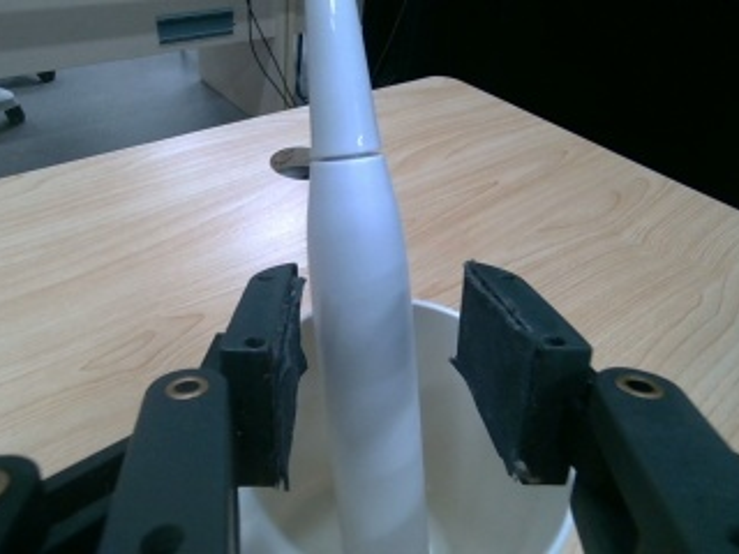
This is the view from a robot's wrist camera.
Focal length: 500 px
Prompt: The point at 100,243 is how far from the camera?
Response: About 0.283 meters from the camera.

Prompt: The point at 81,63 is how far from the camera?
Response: About 1.143 meters from the camera.

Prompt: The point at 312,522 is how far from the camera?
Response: About 0.176 meters from the camera.

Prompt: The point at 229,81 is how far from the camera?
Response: About 1.756 meters from the camera.

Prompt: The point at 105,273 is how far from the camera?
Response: About 0.266 meters from the camera.

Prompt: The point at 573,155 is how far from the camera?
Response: About 0.439 meters from the camera.

